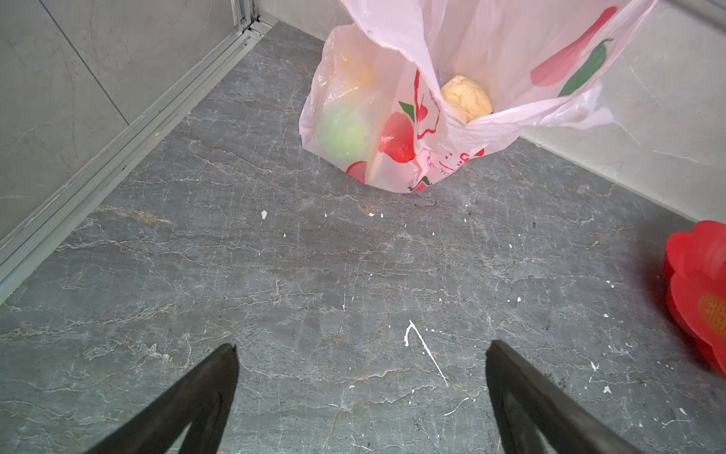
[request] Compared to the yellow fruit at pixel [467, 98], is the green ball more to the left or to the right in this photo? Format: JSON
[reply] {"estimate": "left"}
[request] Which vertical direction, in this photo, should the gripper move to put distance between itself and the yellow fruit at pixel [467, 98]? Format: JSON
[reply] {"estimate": "down"}
